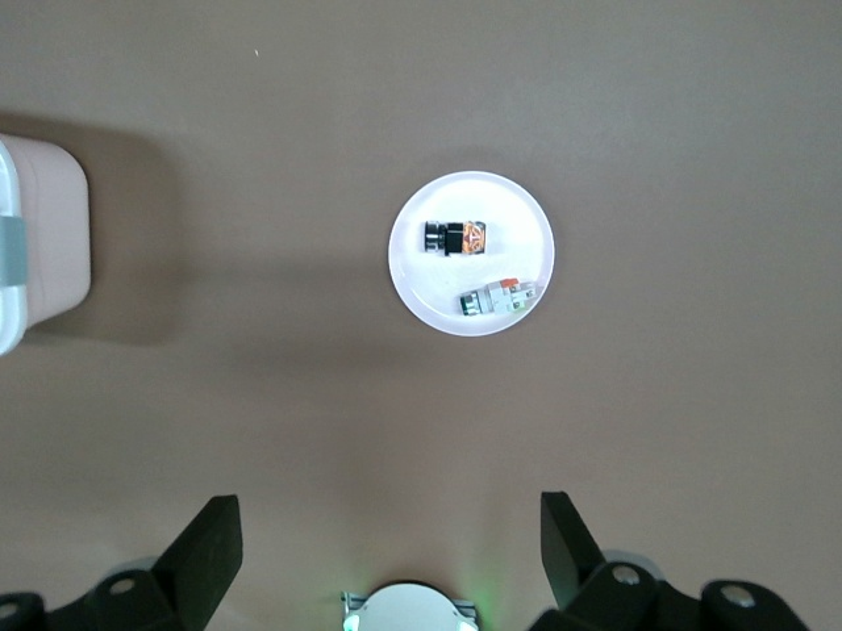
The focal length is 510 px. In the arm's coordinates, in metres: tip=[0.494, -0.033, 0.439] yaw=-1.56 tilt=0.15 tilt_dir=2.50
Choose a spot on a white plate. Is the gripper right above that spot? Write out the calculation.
White plate: at (430, 281)
Where the gripper would land: (446, 279)
Gap right in the image ≈ -0.019 m
Gap up in the image ≈ -0.003 m
Image right, in the arm's axes = (cos(yaw), sin(yaw)) = (cos(-1.56), sin(-1.56)) = (0.011, -1.000)
Image up, in the arm's axes = (-sin(yaw), cos(yaw)) = (1.000, 0.011)
Move = gap right × image right + gap up × image up = -0.019 × (0.011, -1.000) + (-0.003) × (1.000, 0.011) = (-0.003, 0.019) m
Goal = tip + move = (0.494, -0.033) + (-0.003, 0.019) = (0.491, -0.014) m
Length of the move = √((-0.003)² + 0.019²) = 0.019 m
Lined up (within 0.02 m)? 0.019 < 0.02, so yes
